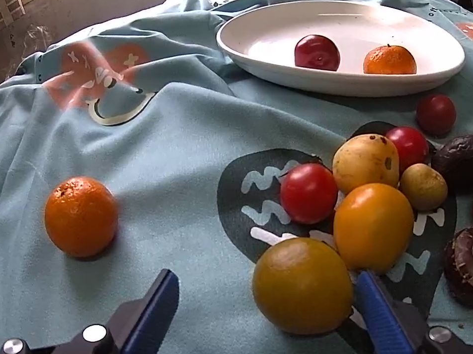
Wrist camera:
If the image is split into two equal columns numbered 0 and 1 from the right, which holds the orange @ (79, 217), column 0 or column 1?
column 1

Shove the orange @ (79, 217) away from the yellow fruit @ (301, 280): does it go right or left in this picture?
left

If the picture were flipped upside down, would the orange @ (79, 217) be below the yellow fruit @ (301, 280)?
yes

